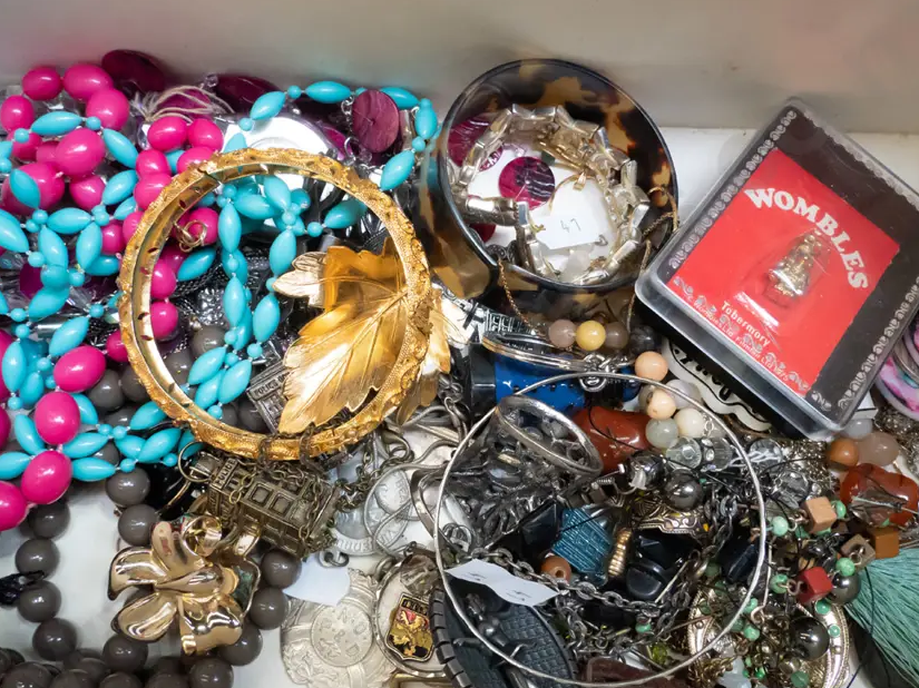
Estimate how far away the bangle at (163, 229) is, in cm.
23.6
